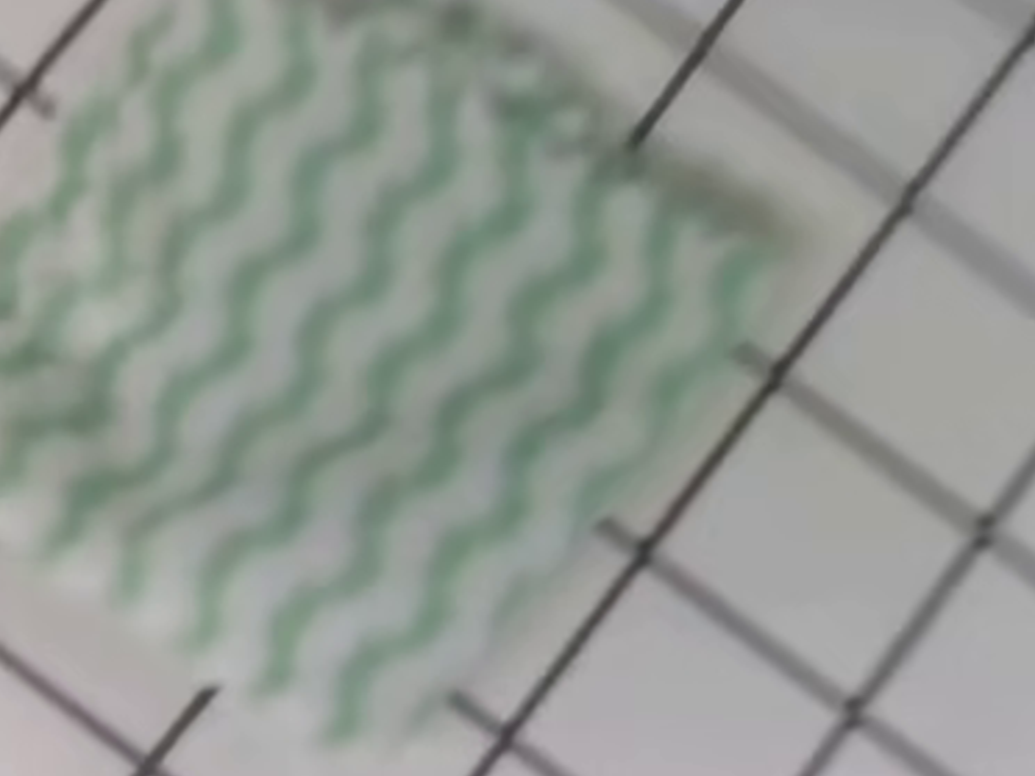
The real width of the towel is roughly 12.3 cm.
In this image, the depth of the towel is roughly 29.9 cm.
